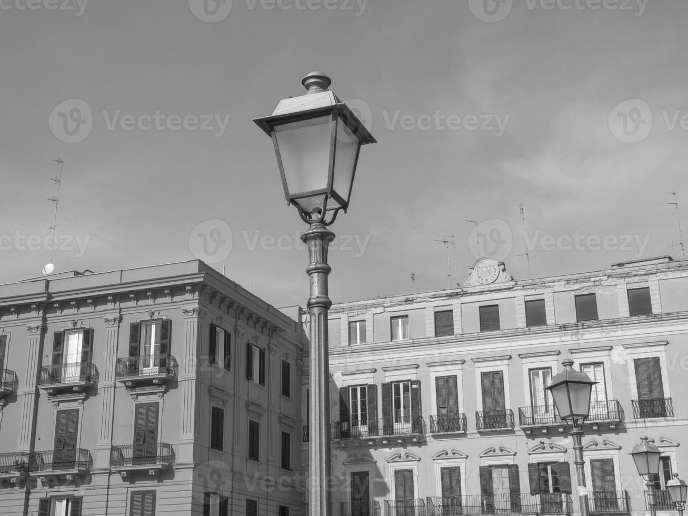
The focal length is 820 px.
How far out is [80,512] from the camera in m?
31.1

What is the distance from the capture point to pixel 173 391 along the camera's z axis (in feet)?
103

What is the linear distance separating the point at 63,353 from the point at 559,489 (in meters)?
21.6

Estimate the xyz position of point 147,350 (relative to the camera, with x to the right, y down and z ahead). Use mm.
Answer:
(-7742, 3664, 32500)

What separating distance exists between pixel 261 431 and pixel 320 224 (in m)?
31.3

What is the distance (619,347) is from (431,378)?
8581 mm

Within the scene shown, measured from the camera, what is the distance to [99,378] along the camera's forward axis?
107 ft

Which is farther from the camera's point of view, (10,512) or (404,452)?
(404,452)

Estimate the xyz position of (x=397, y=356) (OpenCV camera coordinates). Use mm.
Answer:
(2575, 4734, 39531)

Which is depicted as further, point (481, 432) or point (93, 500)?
point (481, 432)

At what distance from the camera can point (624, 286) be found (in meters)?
36.4

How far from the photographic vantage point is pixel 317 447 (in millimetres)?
5961

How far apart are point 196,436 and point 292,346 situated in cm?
1101

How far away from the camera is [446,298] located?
1550 inches

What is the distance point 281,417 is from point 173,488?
9051 mm

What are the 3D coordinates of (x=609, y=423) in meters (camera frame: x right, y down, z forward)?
(11.27, 7.03, 35.00)

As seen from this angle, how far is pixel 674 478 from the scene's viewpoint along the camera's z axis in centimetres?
2353

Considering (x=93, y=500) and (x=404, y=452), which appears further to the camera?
(x=404, y=452)

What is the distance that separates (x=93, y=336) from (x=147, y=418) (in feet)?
14.5

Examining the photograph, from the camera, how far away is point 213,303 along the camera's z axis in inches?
1329

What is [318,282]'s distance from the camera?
6.33 metres
